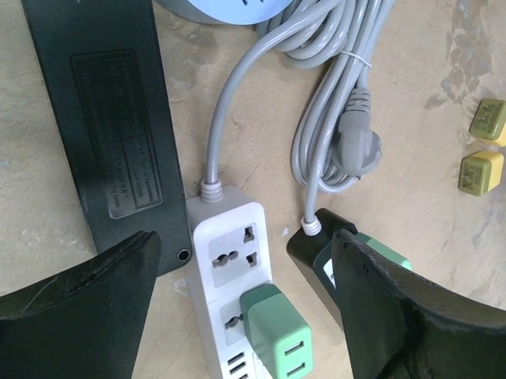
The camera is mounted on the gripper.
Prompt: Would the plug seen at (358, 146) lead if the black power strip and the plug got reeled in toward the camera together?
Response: No

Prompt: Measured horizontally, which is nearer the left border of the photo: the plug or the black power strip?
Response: The black power strip

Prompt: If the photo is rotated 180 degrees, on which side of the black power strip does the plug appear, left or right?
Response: Left

